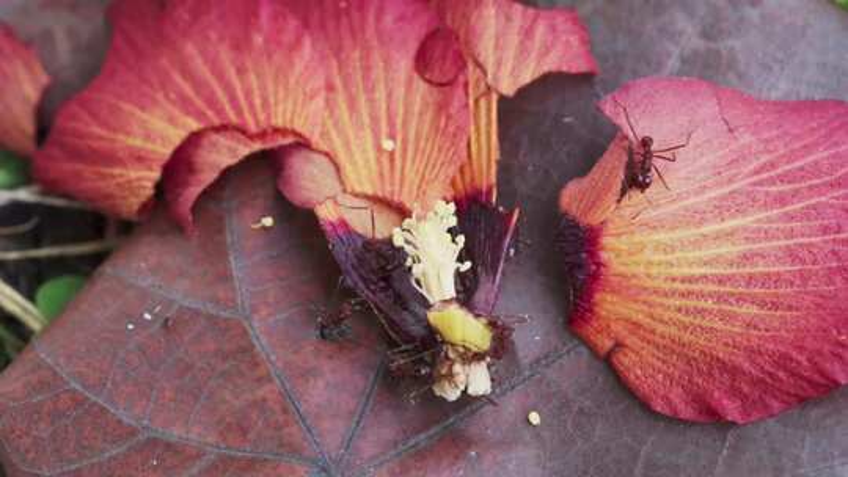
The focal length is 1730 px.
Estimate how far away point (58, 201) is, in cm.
23.2
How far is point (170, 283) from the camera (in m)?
0.213
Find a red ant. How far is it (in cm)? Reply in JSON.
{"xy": [646, 162], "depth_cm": 20.4}
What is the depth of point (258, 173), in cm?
21.9
